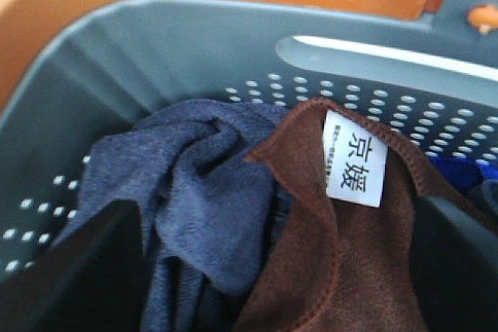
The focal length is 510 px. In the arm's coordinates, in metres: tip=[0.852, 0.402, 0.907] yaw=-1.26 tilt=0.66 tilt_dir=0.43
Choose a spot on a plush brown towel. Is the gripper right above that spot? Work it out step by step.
Plush brown towel: at (359, 273)
Going straight down, the gripper lands at: (288, 243)
Gap right in the picture ~ 0.027 m
Gap up in the picture ~ -0.011 m
Picture right, in the arm's axes = (cos(yaw), sin(yaw)) = (cos(-1.26), sin(-1.26)) = (0.306, -0.952)
Picture up, in the arm's axes = (-sin(yaw), cos(yaw)) = (0.952, 0.306)
Move = gap right * picture right + gap up * picture up = 0.027 * (0.306, -0.952) + (-0.011) * (0.952, 0.306) = (-0.002, -0.029) m
Target = tip + move = (0.852, 0.402) + (-0.002, -0.029) = (0.850, 0.373) m
Distance to move = sqrt((-0.002)**2 + (-0.029)**2) = 0.029 m
Lined up (within 0.02 m)? 0.029 >= 0.02, so no
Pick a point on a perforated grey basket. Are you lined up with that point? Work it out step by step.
Perforated grey basket: at (184, 52)
Going straight down, the gripper lands at: (288, 243)
Gap right in the picture ~ -0.036 m
Gap up in the picture ~ 0.066 m
Picture right, in the arm's axes = (cos(yaw), sin(yaw)) = (cos(-1.26), sin(-1.26)) = (0.306, -0.952)
Picture up, in the arm's axes = (-sin(yaw), cos(yaw)) = (0.952, 0.306)
Move = gap right * picture right + gap up * picture up = -0.036 * (0.306, -0.952) + 0.066 * (0.952, 0.306) = (0.052, 0.054) m
Target = tip + move = (0.852, 0.402) + (0.052, 0.054) = (0.904, 0.456) m
Distance to move = sqrt(0.052**2 + 0.054**2) = 0.075 m
Lined up (within 0.02 m)? 0.075 >= 0.02, so no
